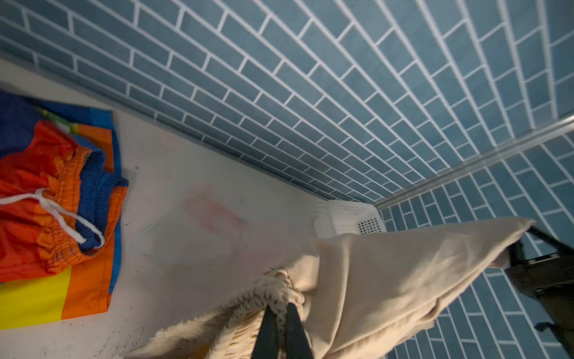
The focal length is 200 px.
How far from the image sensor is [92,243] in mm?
321

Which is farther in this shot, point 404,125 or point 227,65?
point 404,125

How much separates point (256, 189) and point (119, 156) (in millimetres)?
344

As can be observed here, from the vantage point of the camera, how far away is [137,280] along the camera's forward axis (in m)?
0.370

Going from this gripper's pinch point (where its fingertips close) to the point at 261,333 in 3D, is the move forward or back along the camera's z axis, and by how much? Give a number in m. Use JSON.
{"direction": "back", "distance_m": 0.021}

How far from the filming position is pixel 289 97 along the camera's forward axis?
0.476 m

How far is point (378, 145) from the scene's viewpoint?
627mm

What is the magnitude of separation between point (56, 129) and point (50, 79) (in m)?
0.134

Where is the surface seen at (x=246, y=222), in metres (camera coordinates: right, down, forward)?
(-0.095, 0.077, 0.566)

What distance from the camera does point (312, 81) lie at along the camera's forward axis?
1.465ft

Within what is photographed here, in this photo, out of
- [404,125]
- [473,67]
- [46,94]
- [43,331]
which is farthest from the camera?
[404,125]

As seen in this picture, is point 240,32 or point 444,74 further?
point 444,74

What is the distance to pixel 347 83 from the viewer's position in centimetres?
45.4

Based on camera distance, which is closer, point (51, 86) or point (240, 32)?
point (240, 32)

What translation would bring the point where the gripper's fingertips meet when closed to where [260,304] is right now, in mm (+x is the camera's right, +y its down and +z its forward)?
(-8, -2, 1)

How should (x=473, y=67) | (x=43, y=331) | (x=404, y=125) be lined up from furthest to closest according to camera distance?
(x=404, y=125), (x=473, y=67), (x=43, y=331)

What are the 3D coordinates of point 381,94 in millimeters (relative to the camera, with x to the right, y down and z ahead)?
(243, -221, 481)

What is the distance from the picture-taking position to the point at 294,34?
36.6 cm

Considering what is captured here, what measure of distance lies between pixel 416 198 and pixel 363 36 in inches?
25.46

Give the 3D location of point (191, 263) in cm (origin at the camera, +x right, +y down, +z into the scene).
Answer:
(-19.2, 14.1, 43.7)

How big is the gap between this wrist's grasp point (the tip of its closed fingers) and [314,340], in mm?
76

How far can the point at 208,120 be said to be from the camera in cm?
51.7

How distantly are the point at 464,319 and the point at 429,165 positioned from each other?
1.526 feet

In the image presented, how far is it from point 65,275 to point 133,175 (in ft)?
0.656

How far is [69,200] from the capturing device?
1.048 ft

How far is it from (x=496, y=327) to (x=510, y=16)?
27.41 inches

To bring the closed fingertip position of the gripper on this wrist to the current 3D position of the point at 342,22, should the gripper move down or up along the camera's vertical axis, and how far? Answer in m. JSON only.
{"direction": "up", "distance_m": 0.331}
